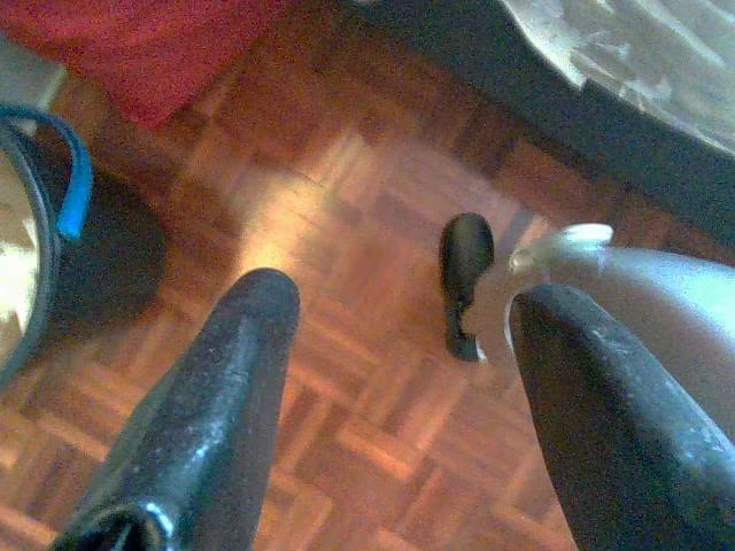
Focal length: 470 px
[INFO] the blue-rimmed bucket seen at x=45, y=231 camera range (mm): 350
[INFO] the parquet seen at x=343, y=195 distance to camera (mm): 655
[INFO] nearer the camera, the surface at x=230, y=325 or the surface at x=46, y=398: surface at x=230, y=325
[INFO] range to the surface at x=405, y=490 (mm): 686
[INFO] real distance the blue-rimmed bucket seen at x=45, y=231 to the surface at x=487, y=489 (mm): 632
[INFO] farthest of the surface at x=487, y=489 and the surface at x=594, y=326: surface at x=487, y=489
[INFO] the surface at x=320, y=277 depth (from camera) (mm): 669
[INFO] distance between the surface at x=395, y=432 and the surface at x=320, y=277 (mm): 252
